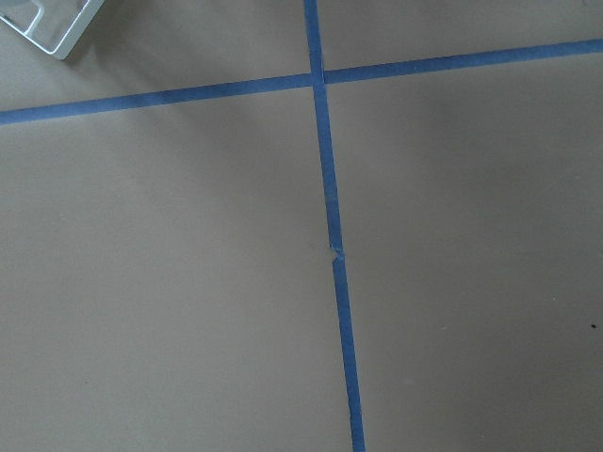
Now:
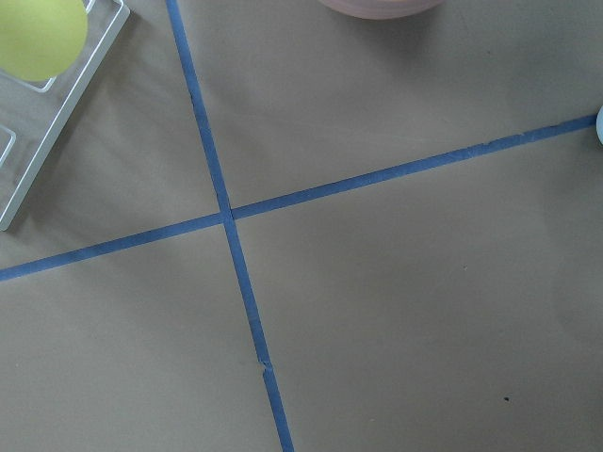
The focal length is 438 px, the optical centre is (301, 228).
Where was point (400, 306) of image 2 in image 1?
[497, 209]
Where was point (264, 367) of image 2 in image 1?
[335, 255]
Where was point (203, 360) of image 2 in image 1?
[268, 237]
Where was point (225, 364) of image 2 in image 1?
[293, 246]
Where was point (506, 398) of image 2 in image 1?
[593, 325]
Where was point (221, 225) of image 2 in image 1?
[310, 88]
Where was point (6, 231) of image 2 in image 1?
[63, 60]
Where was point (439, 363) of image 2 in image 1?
[528, 277]
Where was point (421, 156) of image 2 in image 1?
[551, 40]
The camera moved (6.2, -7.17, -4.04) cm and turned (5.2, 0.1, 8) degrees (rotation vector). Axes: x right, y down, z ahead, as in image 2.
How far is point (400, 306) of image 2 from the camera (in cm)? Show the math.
Same point in image 1: (497, 209)
Lens distortion: small
Without the rotation = (497, 209) rotated by (-5.2, -0.1, -8) degrees = (494, 222)
Shift in x = 494 - 400 = 94 px
Pixels from centre = 494 - 301 = 193 px
Depth = (focal length * move right - pixels from centre * move ahead) / shift = (438 * 6.2 - 193 * (-4.04)) / 94 = (2715.6 - (-779.72)) / 94 = 3495.32 / 94 = 37.2 cm
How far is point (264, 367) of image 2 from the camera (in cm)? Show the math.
Same point in image 1: (335, 255)
Lens distortion: small
Without the rotation = (335, 255) rotated by (-5.2, -0.1, -8) degrees = (341, 290)
Shift in x = 341 - 264 = 77 px
Pixels from centre = 341 - 301 = 40 px
Depth = (focal length * move right - pixels from centre * move ahead) / shift = (438 * 6.2 - 40 * (-4.04)) / 77 = (2715.6 - (-161.6)) / 77 = 2877.2 / 77 = 37.4 cm
